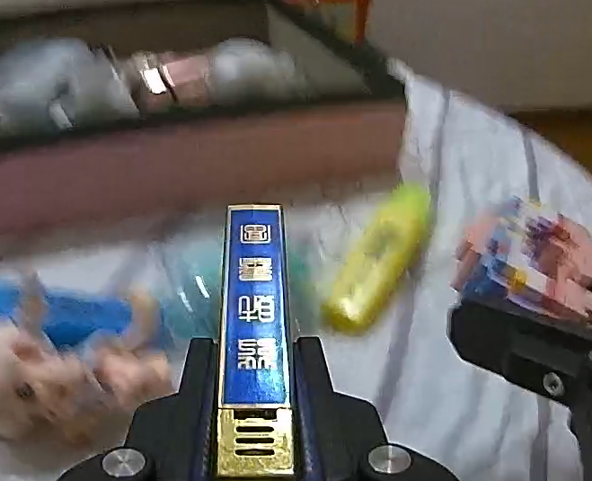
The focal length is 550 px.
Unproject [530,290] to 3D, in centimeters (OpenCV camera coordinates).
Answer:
(6.3, 1.4, 13.9)

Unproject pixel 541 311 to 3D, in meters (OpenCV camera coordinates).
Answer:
(0.067, 0.020, 0.140)

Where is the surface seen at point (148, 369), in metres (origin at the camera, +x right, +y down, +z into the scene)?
(-0.047, 0.042, 0.172)

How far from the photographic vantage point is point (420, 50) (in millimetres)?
1742

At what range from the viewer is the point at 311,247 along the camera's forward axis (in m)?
0.279

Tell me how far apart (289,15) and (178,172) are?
22.8 cm

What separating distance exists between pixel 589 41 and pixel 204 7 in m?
2.160

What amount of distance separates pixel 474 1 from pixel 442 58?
9.31 inches

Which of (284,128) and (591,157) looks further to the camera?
(591,157)

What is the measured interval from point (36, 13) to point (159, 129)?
0.241m

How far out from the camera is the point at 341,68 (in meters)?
0.380

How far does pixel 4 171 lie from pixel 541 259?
234mm

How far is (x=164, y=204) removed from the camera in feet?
0.957

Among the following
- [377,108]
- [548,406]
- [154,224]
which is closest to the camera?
[548,406]

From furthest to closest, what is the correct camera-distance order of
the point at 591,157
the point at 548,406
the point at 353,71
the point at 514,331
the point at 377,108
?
the point at 591,157 → the point at 353,71 → the point at 377,108 → the point at 548,406 → the point at 514,331

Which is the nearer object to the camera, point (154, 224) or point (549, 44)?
point (154, 224)

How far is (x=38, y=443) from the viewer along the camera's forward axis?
0.174m

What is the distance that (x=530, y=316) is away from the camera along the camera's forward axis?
5.10 inches

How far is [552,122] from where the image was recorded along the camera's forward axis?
2224 mm

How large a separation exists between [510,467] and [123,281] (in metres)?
0.184

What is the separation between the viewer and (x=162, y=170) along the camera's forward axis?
10.99 inches

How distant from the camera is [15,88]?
13.06 inches

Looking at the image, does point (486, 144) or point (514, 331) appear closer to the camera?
point (514, 331)
